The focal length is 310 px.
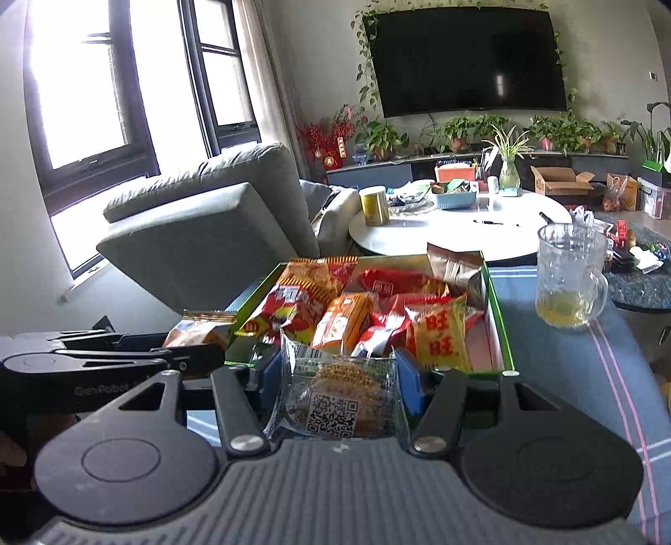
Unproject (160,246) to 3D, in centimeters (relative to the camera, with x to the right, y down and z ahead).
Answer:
(-42.9, -7.7, 66.1)

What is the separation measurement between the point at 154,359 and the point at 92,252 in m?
1.319

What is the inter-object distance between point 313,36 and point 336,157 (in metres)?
1.131

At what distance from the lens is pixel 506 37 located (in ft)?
5.400

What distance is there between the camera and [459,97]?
2056 mm

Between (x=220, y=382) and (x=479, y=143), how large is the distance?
256.1 cm

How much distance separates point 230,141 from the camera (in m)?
1.966

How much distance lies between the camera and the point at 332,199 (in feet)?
3.497

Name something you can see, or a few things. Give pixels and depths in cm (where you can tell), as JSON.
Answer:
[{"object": "green box", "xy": [497, 319], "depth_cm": 24.8}, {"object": "yellow packet", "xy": [440, 336], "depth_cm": 23.5}, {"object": "clear packet", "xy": [340, 403]}]

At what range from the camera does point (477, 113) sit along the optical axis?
208.6 cm

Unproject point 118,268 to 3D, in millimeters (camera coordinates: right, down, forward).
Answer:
(-663, -32, 771)

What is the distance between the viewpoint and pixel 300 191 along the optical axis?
715mm

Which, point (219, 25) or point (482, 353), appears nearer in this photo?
point (482, 353)

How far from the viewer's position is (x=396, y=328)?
23.7cm

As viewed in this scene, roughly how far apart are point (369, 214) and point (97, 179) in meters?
1.161

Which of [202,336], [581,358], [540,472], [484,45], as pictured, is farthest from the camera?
[484,45]

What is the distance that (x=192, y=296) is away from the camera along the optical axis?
86.2 centimetres

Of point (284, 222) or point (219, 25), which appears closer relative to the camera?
point (284, 222)
